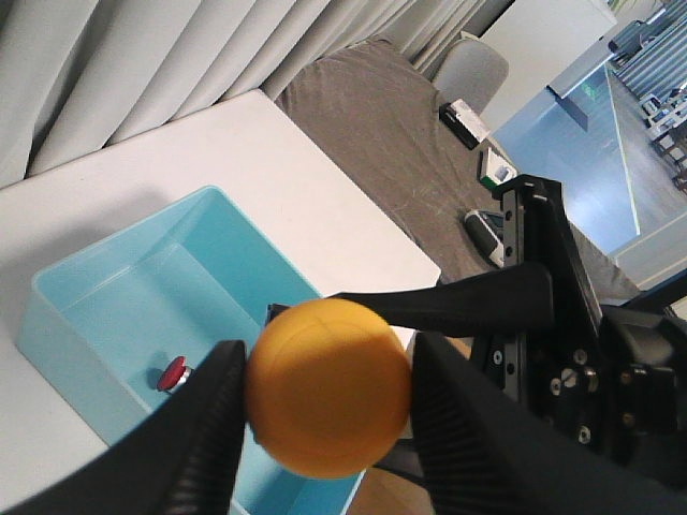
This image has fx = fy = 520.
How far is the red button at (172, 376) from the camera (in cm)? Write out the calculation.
Physical size ≈ 3.4 cm
Edge pixels: (159, 390), (185, 364)
Size in the image = √((185 - 159)² + (390 - 364)²) = 37 px
Depth = focal length · physical size / size in the image = 520 · 3.4 / 37 = 47.8 cm
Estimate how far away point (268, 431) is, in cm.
10.5
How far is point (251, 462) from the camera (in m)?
0.544
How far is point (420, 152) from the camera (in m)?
1.270
